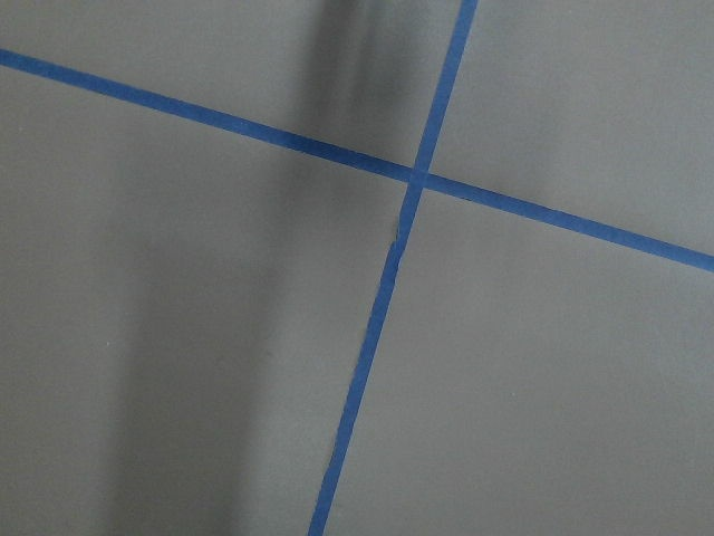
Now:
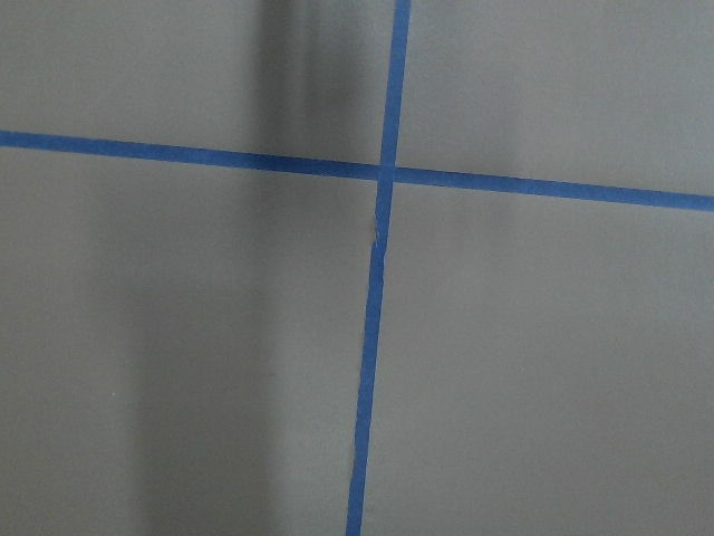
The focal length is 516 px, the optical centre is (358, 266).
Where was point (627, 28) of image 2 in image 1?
[678, 82]
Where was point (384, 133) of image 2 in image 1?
[423, 138]
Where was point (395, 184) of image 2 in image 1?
[424, 190]
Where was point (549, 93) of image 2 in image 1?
[591, 130]
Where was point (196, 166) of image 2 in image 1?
[233, 135]
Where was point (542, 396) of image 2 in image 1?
[528, 425]
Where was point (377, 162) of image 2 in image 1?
[411, 165]
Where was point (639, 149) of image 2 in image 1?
[667, 201]
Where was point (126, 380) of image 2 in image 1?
[123, 332]
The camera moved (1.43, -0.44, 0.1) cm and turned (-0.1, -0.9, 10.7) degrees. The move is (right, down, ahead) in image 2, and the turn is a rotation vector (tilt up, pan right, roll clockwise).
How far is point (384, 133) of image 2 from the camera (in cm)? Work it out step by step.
Same point in image 1: (423, 138)
Lens distortion: small
Corrected for the turn = (423, 138) rotated by (0.1, 0.9, -10.7) degrees = (406, 126)
Shift in x = 406 - 384 = 22 px
Pixels from centre = 406 - 358 = 48 px
Depth = (focal length × move right - pixels from centre × move ahead) / shift = (516 × 1.43 - 48 × 0.1) / 22 = (737.88 - 4.8) / 22 = 733.08 / 22 = 33.3 cm
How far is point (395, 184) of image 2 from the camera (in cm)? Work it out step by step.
Same point in image 1: (424, 190)
Lens distortion: small
Corrected for the turn = (424, 190) rotated by (0.1, 0.9, -10.7) degrees = (417, 177)
Shift in x = 417 - 395 = 22 px
Pixels from centre = 417 - 358 = 59 px
Depth = (focal length × move right - pixels from centre × move ahead) / shift = (516 × 1.43 - 59 × 0.1) / 22 = (737.88 - 5.9) / 22 = 731.98 / 22 = 33.3 cm
